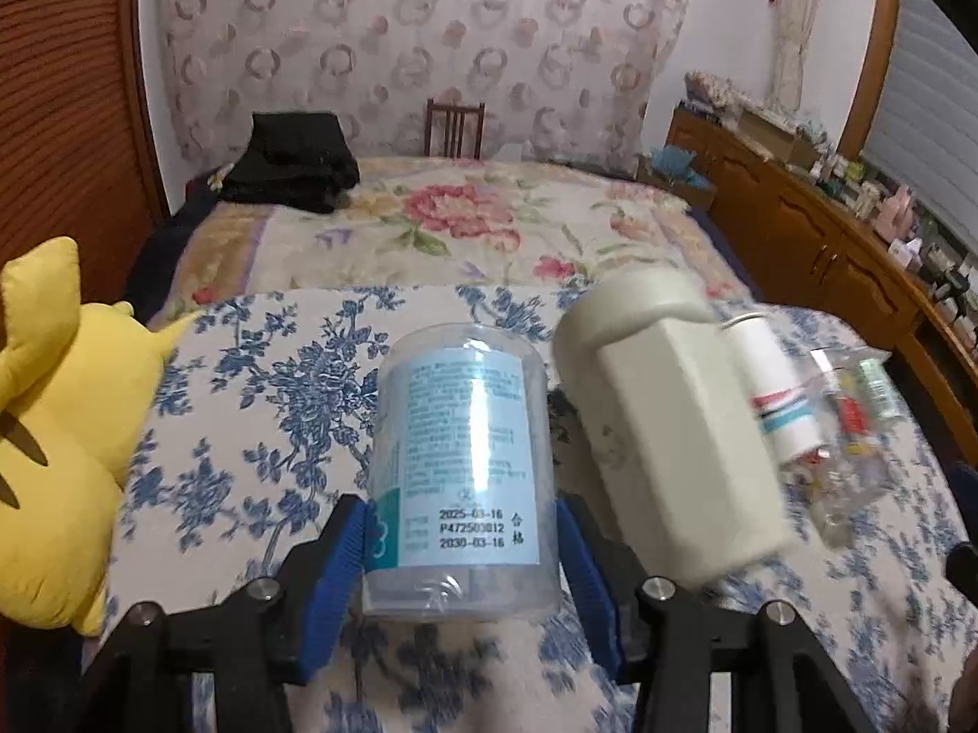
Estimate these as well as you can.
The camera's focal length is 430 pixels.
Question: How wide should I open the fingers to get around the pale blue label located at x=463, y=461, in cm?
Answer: I'd put it at 3.8 cm.

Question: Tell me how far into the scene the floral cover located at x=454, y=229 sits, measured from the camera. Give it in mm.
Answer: Looks like 889 mm.

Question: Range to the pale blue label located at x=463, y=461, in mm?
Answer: It's 111 mm away.

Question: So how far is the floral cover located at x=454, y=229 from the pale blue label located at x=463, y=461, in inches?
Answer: I get 34.0 in.

